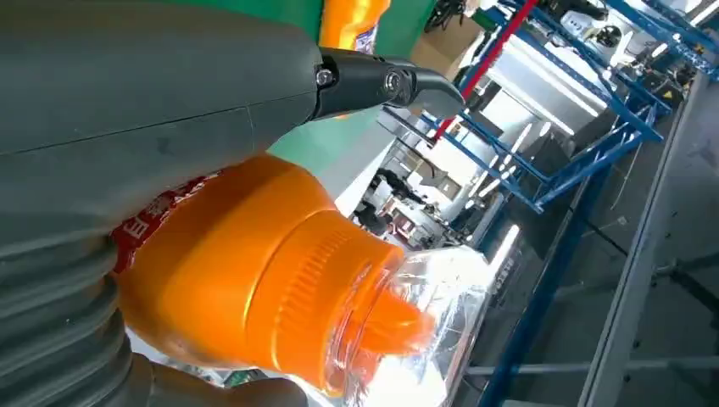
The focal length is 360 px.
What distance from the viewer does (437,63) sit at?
869 mm

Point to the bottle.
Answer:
(281,281)
